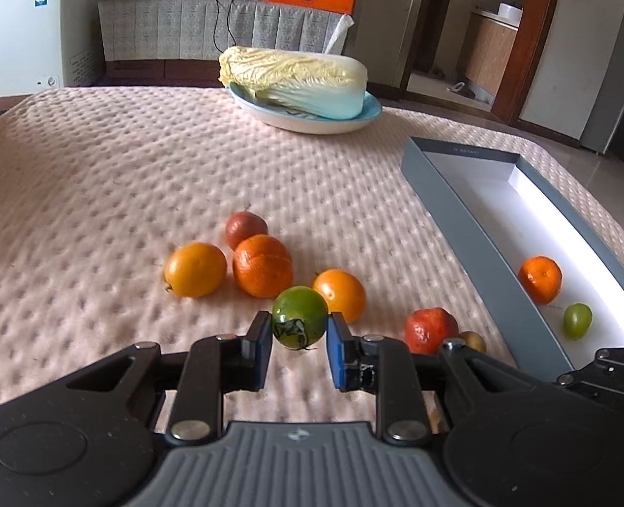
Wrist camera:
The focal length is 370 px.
### Give the depth of the green round fruit at 299,317 relative to the camera. Answer in centimeters.
~15.0 cm

### What's the depth of the cabbage at 295,81 in this frame? Answer in centimeters.
~41.3 cm

### If you measured from the camera, would the plate at 301,123 or the dark red fruit at 246,229 be closer?
the dark red fruit

